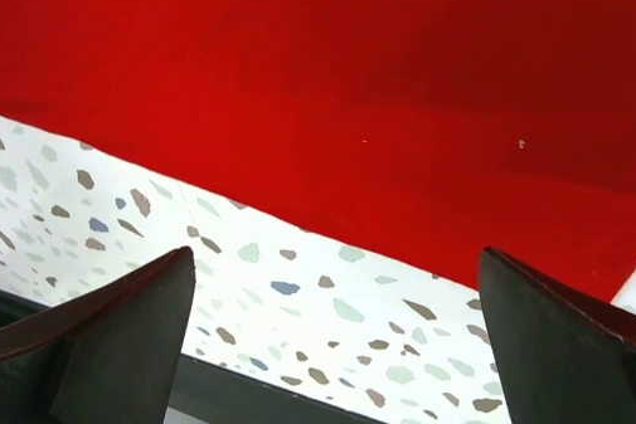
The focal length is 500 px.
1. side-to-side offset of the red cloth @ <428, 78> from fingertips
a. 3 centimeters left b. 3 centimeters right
b.
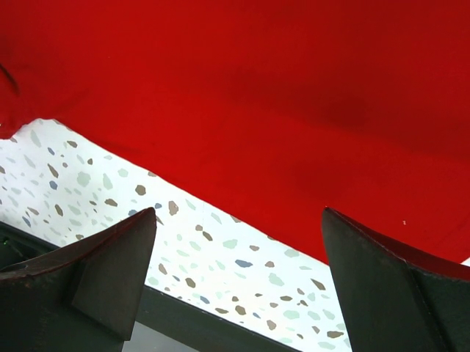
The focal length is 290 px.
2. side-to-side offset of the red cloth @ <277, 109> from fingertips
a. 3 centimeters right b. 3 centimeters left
a.
